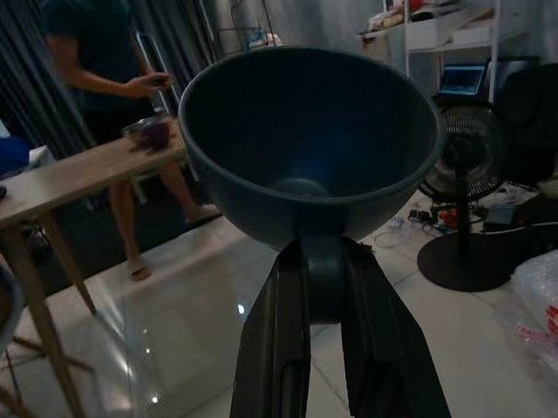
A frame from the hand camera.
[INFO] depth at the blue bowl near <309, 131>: 16.5 cm
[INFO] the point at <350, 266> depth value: 8.7 cm
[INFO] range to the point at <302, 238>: 9.6 cm
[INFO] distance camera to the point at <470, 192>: 107.5 cm
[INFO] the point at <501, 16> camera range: 147.5 cm
